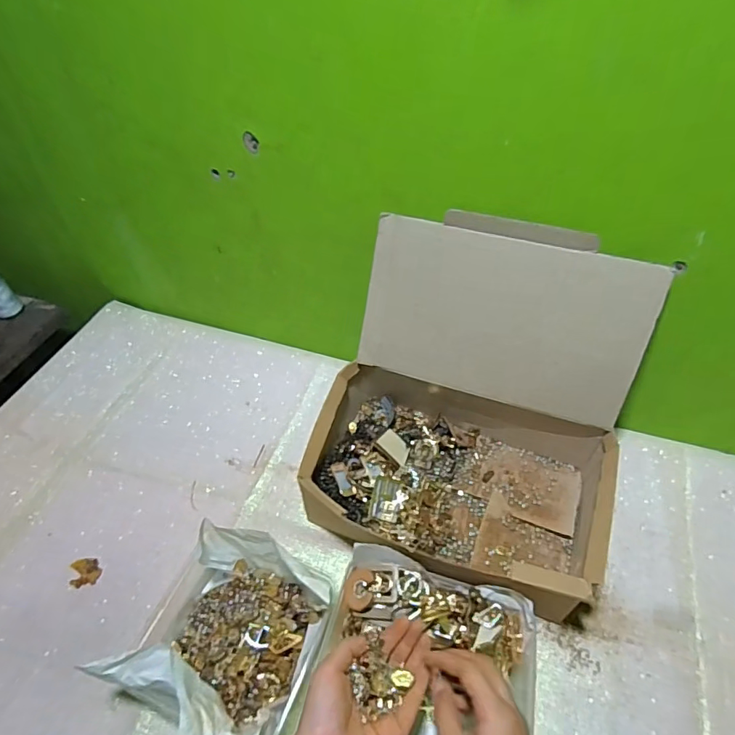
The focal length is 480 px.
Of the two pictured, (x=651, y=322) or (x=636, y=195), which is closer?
(x=636, y=195)

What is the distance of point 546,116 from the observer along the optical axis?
427mm

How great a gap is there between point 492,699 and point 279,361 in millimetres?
548

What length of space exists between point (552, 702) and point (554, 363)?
1.134 ft

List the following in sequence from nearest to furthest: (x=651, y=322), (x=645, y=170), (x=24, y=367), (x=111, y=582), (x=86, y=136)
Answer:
(x=645, y=170), (x=651, y=322), (x=111, y=582), (x=86, y=136), (x=24, y=367)

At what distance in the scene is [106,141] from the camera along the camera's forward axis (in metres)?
0.63

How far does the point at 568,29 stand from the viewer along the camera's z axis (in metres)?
0.38

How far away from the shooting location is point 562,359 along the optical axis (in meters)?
0.55

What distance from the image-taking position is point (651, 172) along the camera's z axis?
1.422 ft

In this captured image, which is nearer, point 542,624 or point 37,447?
point 542,624

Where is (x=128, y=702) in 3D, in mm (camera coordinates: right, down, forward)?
(-243, 342, 492)

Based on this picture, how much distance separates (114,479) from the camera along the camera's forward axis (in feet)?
2.13

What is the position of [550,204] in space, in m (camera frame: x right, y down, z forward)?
(0.181, -0.161, 0.478)

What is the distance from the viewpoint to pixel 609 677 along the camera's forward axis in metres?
0.49

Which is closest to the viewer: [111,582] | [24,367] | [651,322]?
[651,322]

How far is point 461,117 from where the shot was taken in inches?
18.01

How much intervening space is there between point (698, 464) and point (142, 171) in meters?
0.83

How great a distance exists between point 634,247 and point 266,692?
572mm

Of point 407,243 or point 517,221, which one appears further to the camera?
point 407,243

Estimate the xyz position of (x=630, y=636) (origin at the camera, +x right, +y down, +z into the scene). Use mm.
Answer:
(279, 285, 511)

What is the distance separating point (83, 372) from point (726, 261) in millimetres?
853

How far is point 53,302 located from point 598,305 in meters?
0.89

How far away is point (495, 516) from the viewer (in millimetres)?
584
